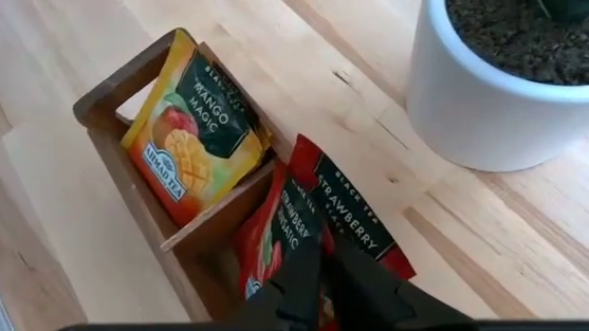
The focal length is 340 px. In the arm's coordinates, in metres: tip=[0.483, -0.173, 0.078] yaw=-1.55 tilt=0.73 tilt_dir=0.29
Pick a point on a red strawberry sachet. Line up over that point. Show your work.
Red strawberry sachet: pixel (348, 216)
Spot straight below the gripper: (346, 273)
Offset right in the picture ≈ 0.008 m
Offset up in the picture ≈ 0.011 m
Picture right, in the arm's axes = (cos(yaw), sin(yaw)) = (cos(-1.55), sin(-1.55)) = (0.021, -1.000)
Picture up, in the arm's axes = (-sin(yaw), cos(yaw)) = (1.000, 0.021)
Move = offset right × picture right + offset up × picture up = 0.008 × (0.021, -1.000) + 0.011 × (1.000, 0.021) = (0.011, -0.008) m
Goal = tip + move = (0.483, -0.173) + (0.011, -0.008) = (0.494, -0.181) m
Distance to move = √(0.011² + (-0.008)²) = 0.014 m
Lined up already (within 0.02 m)? 0.014 < 0.02, so yes
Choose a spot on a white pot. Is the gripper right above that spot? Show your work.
White pot: pixel (523, 100)
Spot straight below the gripper: (346, 273)
Offset right in the picture ≈ 0.068 m
Offset up in the picture ≈ 0.049 m
Picture right, in the arm's axes = (cos(yaw), sin(yaw)) = (cos(-1.55), sin(-1.55)) = (0.021, -1.000)
Picture up, in the arm's axes = (-sin(yaw), cos(yaw)) = (1.000, 0.021)
Move = offset right × picture right + offset up × picture up = 0.068 × (0.021, -1.000) + 0.049 × (1.000, 0.021) = (0.050, -0.067) m
Goal = tip + move = (0.483, -0.173) + (0.050, -0.067) = (0.533, -0.240) m
Distance to move = √(0.050² + (-0.067)²) = 0.084 m
Lined up (within 0.02 m)? 0.084 ≥ 0.02, so no
